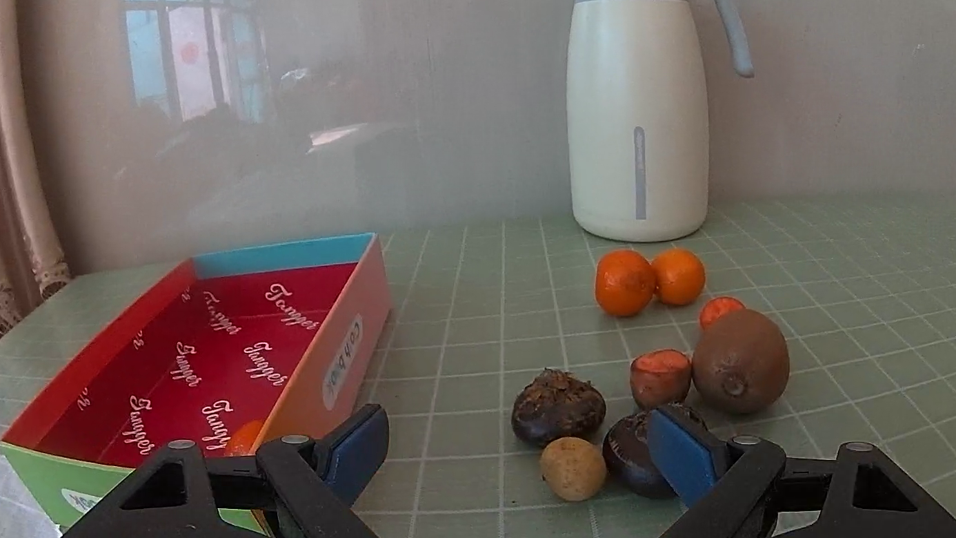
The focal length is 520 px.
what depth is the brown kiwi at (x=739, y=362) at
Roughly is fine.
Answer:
approximately 8 inches
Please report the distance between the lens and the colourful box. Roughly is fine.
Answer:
approximately 13 inches
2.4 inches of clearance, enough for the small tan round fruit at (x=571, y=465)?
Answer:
yes
